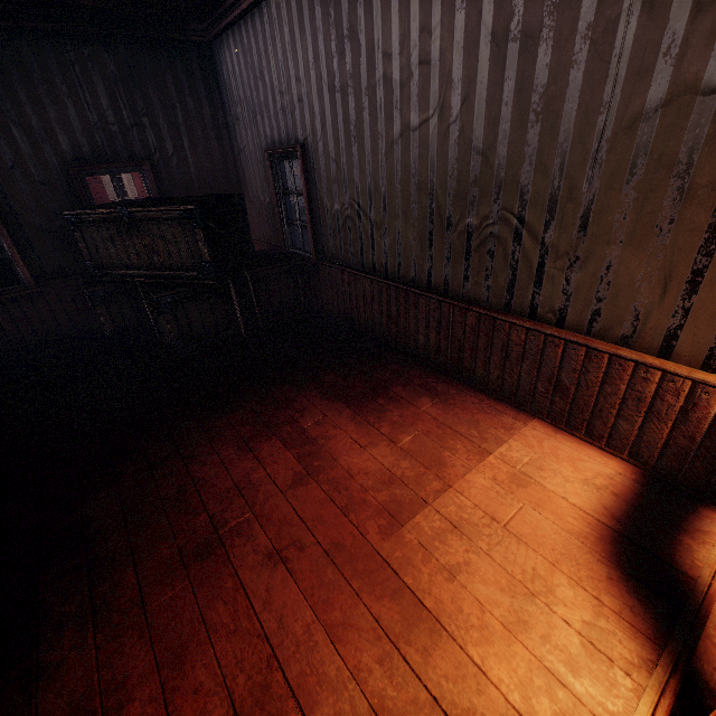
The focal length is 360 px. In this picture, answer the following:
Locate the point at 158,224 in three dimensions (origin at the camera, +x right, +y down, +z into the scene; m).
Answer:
(-2.34, -1.57, 4.20)

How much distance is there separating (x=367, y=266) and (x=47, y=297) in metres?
4.88

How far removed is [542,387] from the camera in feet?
9.98

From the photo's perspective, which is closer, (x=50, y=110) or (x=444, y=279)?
(x=444, y=279)

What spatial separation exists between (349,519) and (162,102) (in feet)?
21.2

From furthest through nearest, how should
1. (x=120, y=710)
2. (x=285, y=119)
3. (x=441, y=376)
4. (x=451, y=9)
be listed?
(x=285, y=119) → (x=441, y=376) → (x=451, y=9) → (x=120, y=710)

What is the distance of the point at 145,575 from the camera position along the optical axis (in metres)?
2.22

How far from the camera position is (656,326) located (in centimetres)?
227

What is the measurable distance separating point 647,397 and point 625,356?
0.31 metres

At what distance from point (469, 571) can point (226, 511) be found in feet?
5.51

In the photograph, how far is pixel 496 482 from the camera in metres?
2.63

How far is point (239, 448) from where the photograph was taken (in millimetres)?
3146

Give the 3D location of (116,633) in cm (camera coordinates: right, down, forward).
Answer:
(-132, 151, 196)

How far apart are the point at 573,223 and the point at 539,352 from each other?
1012 mm

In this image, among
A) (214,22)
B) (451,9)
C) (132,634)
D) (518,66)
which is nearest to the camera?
(132,634)

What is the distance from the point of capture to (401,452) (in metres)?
2.96

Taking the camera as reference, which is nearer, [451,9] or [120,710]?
[120,710]

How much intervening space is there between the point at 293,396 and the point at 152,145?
4.78 m

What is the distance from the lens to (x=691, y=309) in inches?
82.9

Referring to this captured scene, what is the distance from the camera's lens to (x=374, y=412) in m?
3.43

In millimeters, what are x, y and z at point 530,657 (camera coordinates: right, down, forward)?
(837, 1450, 1734)

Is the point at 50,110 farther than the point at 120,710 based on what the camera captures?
Yes

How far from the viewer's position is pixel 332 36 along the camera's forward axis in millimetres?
3523
